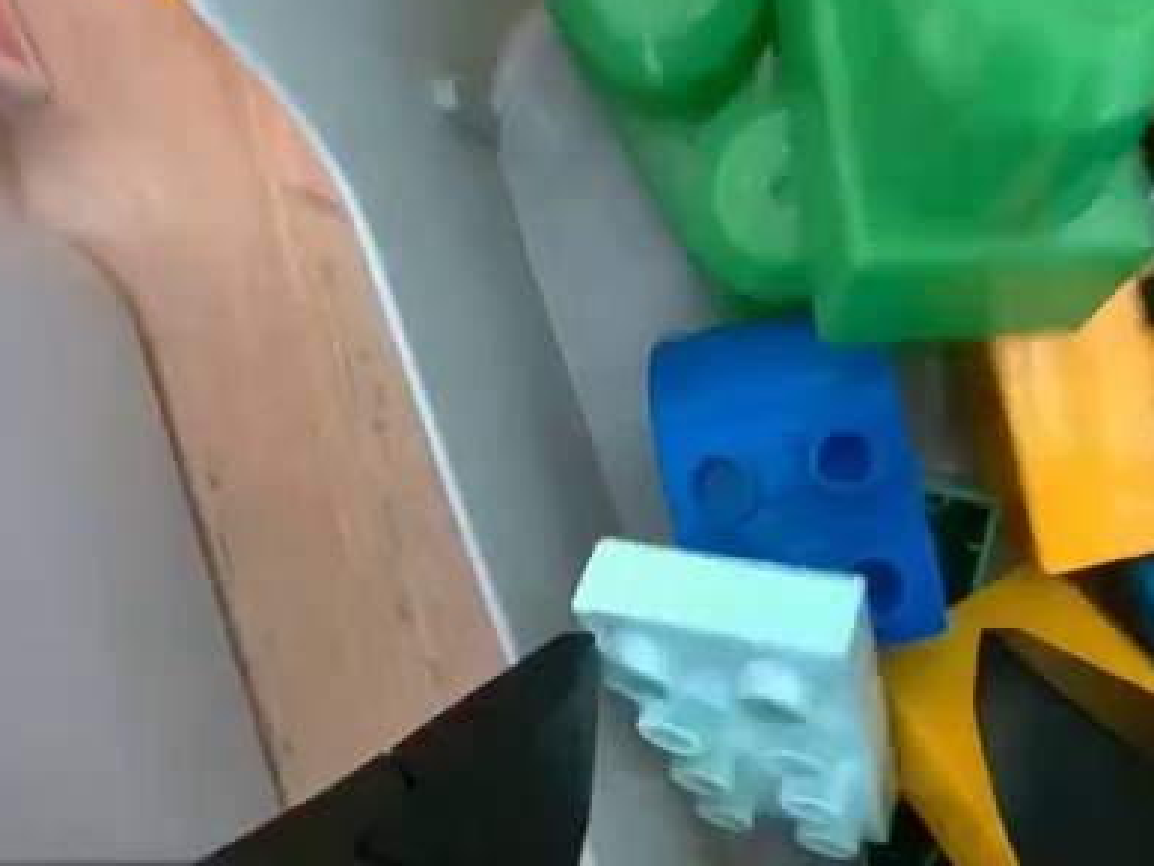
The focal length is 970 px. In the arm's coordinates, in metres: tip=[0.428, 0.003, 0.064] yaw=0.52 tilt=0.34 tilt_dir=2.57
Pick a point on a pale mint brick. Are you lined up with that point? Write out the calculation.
Pale mint brick: pixel (742, 685)
Going straight down, the gripper lands at: (784, 669)
Gap right in the image ≈ -0.004 m
Gap up in the image ≈ -0.001 m
Image right, in the arm's axes = (cos(yaw), sin(yaw)) = (cos(0.52), sin(0.52)) = (0.868, 0.497)
Image up, in the arm's axes = (-sin(yaw), cos(yaw)) = (-0.497, 0.868)
Move = gap right * image right + gap up * image up = -0.004 * (0.868, 0.497) + (-0.001) * (-0.497, 0.868) = (-0.003, -0.003) m
Target = tip + move = (0.428, 0.003) + (-0.003, -0.003) = (0.425, 0.000) m
Length of the move = sqrt((-0.003)^2 + (-0.003)^2) = 0.004 m
Lined up (within 0.02 m)? 0.004 < 0.02, so yes
